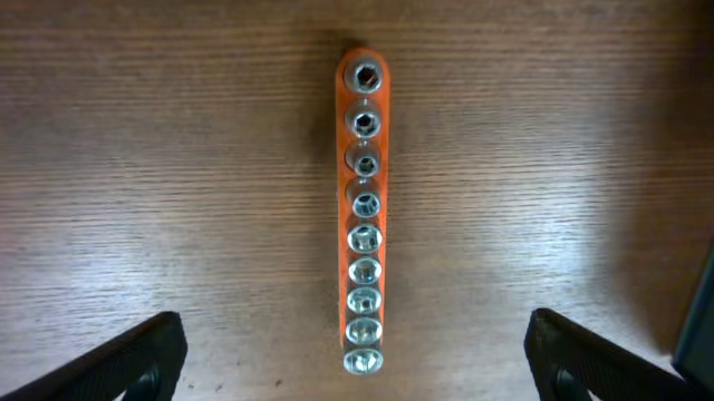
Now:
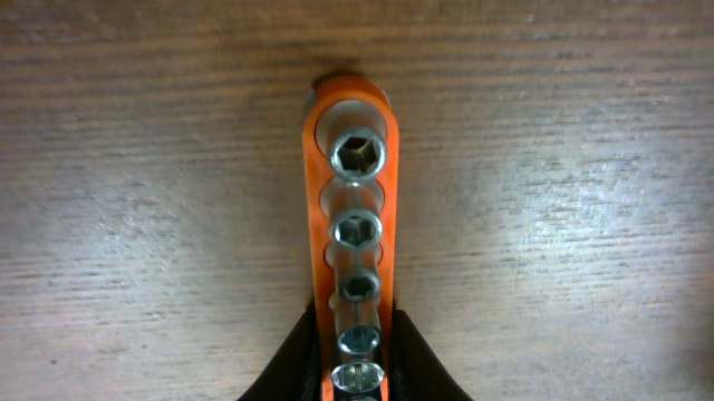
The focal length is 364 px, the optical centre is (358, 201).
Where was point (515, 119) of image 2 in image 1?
[460, 80]
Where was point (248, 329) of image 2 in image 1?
[285, 231]
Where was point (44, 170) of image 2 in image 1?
[173, 105]
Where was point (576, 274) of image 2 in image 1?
[510, 194]
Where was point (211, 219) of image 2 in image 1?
[271, 143]
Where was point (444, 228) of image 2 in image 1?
[420, 154]
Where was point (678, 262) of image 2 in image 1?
[578, 186]
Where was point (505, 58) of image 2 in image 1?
[451, 42]
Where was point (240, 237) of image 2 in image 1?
[288, 157]
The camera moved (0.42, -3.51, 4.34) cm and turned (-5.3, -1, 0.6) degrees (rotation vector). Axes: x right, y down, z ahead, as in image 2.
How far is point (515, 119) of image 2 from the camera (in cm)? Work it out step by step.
In image 1: (460, 80)
Lens distortion: small
With the camera's turn undone = (460, 80) rotated by (5.3, 1, -0.6) degrees = (469, 39)
Shift in y = 39 - 119 = -80 px
Pixels from centre = 39 - 201 = -162 px
Depth = (focal length * move down - pixels from centre * move ahead) / shift = (364 * (-3.51) - (-162) * 4.34) / (-80) = (-1277.64 - (-703.08)) / (-80) = -574.56 / (-80) = 7.2 cm
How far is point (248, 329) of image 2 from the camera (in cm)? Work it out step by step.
In image 1: (285, 231)
Lens distortion: small
With the camera's turn undone = (285, 231) rotated by (5.3, 1, -0.6) degrees = (292, 198)
Shift in y = 198 - 329 = -131 px
Pixels from centre = 198 - 201 = -3 px
Depth = (focal length * move down - pixels from centre * move ahead) / shift = (364 * (-3.51) - (-3) * 4.34) / (-131) = (-1277.64 - (-13.02)) / (-131) = -1264.62 / (-131) = 9.7 cm
